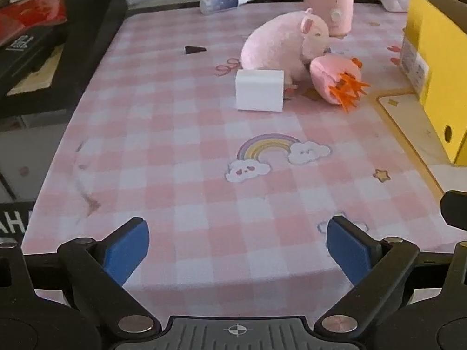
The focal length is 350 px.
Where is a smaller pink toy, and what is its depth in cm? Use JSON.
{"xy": [336, 76], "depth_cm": 35.3}
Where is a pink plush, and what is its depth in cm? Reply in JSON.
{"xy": [290, 39], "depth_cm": 36.5}
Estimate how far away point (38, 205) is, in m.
0.284
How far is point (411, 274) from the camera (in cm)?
8.3
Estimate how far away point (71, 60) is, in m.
0.474
